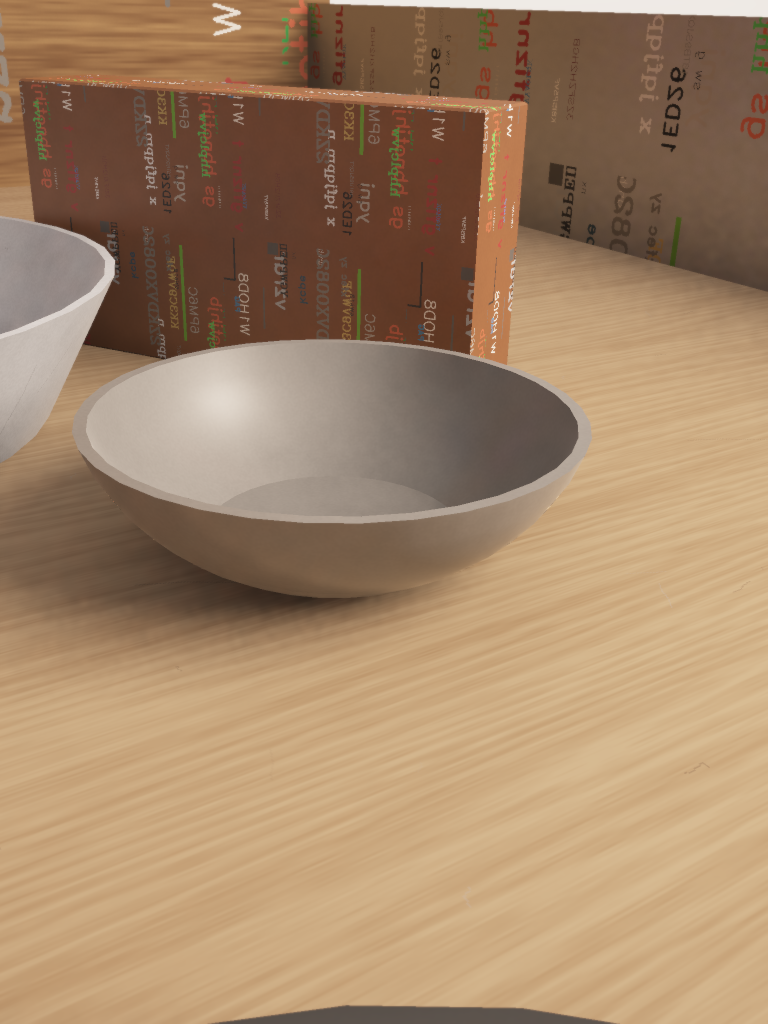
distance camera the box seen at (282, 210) 14 inches
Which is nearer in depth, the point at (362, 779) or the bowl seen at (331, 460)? the point at (362, 779)
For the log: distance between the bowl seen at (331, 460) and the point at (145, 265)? 5 inches
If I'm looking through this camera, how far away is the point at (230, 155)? 14 inches
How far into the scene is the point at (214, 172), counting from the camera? 14 inches
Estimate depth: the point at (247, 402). 12 inches
